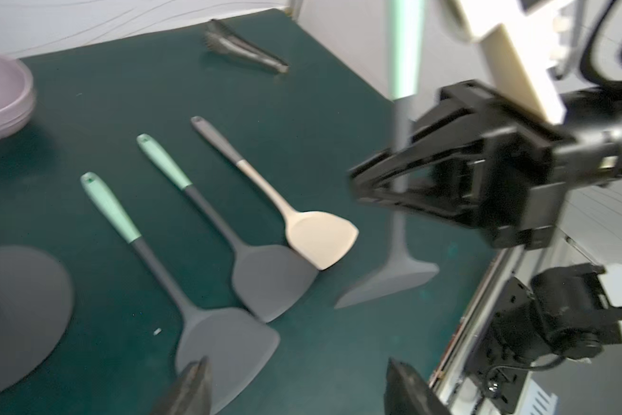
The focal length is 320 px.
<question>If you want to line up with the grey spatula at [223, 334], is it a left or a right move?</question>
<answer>left</answer>
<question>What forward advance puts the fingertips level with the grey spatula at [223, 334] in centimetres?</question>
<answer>around 18.0 centimetres</answer>
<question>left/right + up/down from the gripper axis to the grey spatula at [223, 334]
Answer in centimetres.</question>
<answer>left by 7.9 centimetres; down by 18.2 centimetres</answer>
